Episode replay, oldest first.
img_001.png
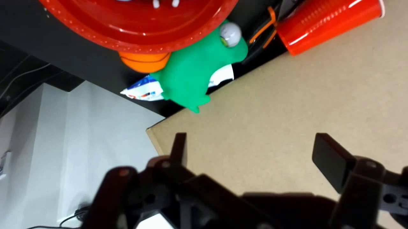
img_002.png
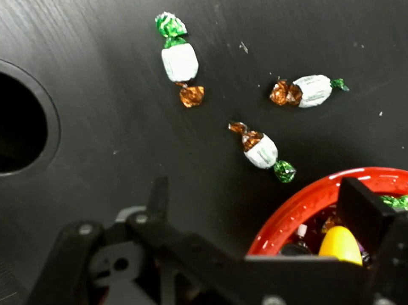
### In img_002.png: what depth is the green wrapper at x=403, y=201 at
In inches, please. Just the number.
8.5

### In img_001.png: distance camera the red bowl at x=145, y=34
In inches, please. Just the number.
9.7

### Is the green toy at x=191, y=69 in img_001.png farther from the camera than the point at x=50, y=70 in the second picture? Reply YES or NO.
YES

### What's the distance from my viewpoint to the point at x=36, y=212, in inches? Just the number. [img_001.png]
36.9

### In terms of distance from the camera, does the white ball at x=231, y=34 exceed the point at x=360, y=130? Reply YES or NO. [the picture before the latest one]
NO

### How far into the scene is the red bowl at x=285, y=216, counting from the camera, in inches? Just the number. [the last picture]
7.9

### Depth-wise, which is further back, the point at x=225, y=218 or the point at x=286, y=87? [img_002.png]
point at x=225, y=218

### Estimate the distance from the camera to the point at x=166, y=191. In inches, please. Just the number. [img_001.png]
4.4

